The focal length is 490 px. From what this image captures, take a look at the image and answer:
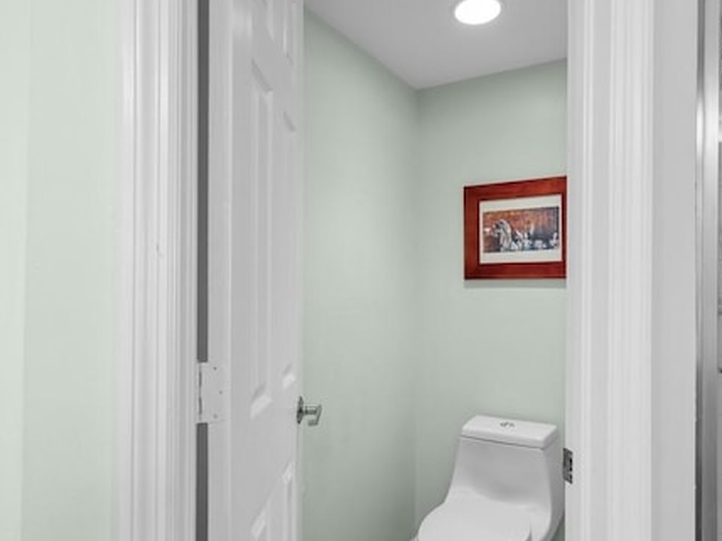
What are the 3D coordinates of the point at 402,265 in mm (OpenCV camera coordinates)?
(200, -19, 2297)

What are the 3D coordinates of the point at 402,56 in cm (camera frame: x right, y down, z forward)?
(18, -90, 213)

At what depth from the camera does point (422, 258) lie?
2.40m

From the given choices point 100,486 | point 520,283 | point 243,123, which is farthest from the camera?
point 520,283

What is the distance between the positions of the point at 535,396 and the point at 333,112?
1.44m

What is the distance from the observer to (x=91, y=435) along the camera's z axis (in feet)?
2.47

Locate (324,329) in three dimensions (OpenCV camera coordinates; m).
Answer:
(-0.13, 0.22, 1.82)

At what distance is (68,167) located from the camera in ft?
2.58

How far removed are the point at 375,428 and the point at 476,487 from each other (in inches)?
19.3

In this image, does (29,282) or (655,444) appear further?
(29,282)

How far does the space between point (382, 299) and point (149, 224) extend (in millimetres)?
1468

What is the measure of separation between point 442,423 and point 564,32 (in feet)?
5.70

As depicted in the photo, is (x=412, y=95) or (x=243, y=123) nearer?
(x=243, y=123)

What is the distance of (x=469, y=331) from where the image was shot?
2.26 meters

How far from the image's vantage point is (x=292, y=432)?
1175 mm

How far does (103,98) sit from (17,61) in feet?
0.51

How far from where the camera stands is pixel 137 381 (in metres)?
0.72

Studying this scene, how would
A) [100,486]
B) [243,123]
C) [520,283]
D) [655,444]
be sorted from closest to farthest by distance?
[655,444], [100,486], [243,123], [520,283]

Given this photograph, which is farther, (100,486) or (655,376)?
(100,486)

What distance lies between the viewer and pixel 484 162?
2.26 m

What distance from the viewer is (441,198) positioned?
2369 millimetres

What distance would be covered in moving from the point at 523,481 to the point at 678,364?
1.52 metres

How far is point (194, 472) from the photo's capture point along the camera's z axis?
778 millimetres
